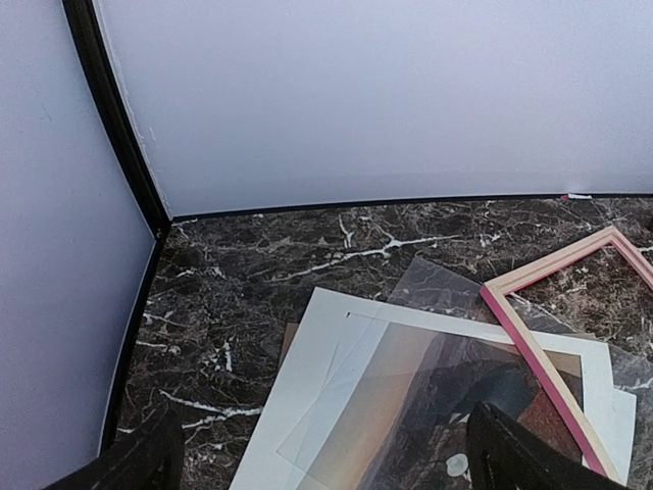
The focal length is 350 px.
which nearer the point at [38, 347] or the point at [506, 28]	the point at [38, 347]
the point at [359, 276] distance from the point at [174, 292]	253 millimetres
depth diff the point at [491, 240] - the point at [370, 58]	71 millimetres
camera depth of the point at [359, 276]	458 millimetres
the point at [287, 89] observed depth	443 millimetres
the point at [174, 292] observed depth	454 millimetres
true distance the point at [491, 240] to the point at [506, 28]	314 millimetres
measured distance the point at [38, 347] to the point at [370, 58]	524 millimetres
